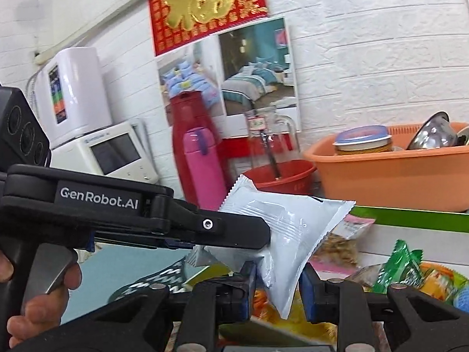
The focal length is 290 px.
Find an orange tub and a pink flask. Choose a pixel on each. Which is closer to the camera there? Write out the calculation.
Orange tub: at (437, 178), depth ≈ 36.9 cm
Pink flask: at (199, 143), depth ≈ 53.7 cm
Comparison: 36.9 < 53.7
Closer: orange tub
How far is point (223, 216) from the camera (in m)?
0.122
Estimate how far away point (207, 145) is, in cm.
54.3
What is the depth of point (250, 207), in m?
0.147
